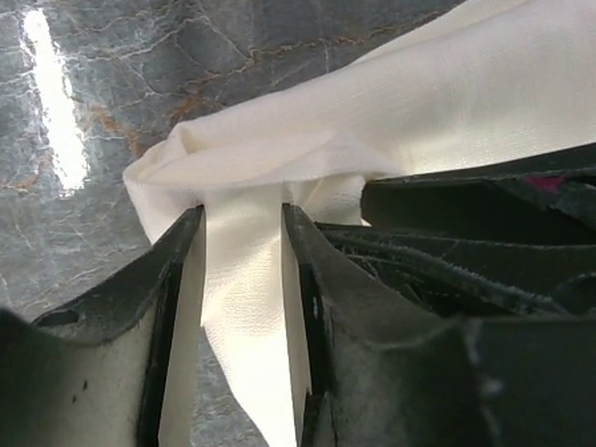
Operator check: the cloth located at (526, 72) left or right of TCP?
Answer: right
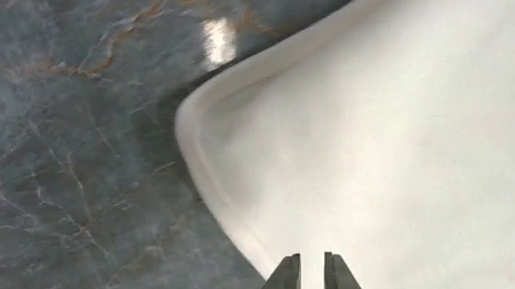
Operator check: the cloth located at (470, 129) left or right of TCP?
Answer: right
